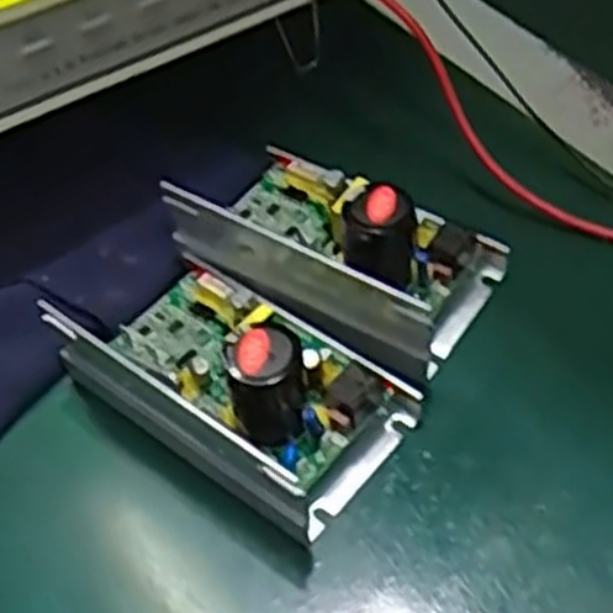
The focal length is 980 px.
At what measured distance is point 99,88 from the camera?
430 mm

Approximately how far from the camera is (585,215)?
0.452 m

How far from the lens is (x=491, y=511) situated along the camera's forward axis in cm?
36.4

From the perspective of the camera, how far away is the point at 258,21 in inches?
18.01

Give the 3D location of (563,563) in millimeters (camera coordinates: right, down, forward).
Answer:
(94, 94, 350)

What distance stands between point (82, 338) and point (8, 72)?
0.116 meters

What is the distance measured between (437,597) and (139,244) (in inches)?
8.12

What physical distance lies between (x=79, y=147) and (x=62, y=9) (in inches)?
2.69

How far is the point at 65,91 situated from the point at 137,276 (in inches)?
3.27

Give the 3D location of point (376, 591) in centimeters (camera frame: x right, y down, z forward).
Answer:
(2.5, 10.2, 34.5)

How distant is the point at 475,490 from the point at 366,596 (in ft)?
0.198

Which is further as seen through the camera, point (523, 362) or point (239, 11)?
point (239, 11)

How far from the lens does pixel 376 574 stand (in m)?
0.349

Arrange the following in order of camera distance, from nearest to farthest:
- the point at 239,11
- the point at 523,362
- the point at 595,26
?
the point at 523,362, the point at 239,11, the point at 595,26

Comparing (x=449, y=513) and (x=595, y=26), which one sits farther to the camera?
(x=595, y=26)

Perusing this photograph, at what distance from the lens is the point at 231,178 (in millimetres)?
465

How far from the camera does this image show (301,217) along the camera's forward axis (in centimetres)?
44.7

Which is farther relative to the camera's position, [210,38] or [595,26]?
[595,26]

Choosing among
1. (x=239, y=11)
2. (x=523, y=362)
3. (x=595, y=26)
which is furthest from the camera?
(x=595, y=26)

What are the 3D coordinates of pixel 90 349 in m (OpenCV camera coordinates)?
(-0.082, 0.017, 0.374)

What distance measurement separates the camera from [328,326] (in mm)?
406

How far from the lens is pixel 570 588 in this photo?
344mm
